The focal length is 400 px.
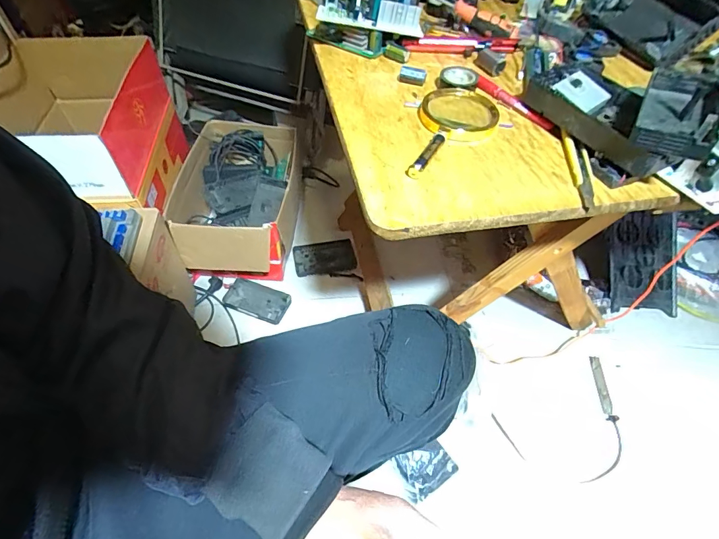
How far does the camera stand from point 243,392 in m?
0.32

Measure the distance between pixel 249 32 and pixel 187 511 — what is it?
1.16 meters

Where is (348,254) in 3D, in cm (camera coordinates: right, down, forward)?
(-3.2, -3.9, 107.5)

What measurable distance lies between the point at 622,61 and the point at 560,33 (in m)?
0.09

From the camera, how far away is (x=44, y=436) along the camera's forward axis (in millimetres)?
268

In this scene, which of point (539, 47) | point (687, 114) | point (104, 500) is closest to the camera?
point (104, 500)

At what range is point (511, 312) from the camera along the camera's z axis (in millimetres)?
993

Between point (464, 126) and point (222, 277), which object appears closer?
point (464, 126)

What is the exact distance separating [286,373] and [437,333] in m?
0.15

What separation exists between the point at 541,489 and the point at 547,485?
0.60 inches

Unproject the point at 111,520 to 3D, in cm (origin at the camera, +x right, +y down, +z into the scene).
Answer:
(-17.8, 18.1, 27.1)

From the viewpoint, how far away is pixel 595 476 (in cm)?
76.1

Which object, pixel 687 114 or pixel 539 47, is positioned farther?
pixel 539 47

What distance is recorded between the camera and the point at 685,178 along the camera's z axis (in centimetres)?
42.9

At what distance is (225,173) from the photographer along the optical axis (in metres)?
1.04

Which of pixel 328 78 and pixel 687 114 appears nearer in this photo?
pixel 687 114

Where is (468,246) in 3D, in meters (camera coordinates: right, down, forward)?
(0.297, -0.060, 1.130)

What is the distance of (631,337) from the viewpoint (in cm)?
93.9

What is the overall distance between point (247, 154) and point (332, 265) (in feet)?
1.24

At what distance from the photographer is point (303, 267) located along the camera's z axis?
40.38 inches

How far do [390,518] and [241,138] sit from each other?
0.99 metres

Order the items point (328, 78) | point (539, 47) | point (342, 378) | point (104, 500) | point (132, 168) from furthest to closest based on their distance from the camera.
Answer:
1. point (132, 168)
2. point (539, 47)
3. point (328, 78)
4. point (342, 378)
5. point (104, 500)

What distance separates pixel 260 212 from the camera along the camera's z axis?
0.97 m
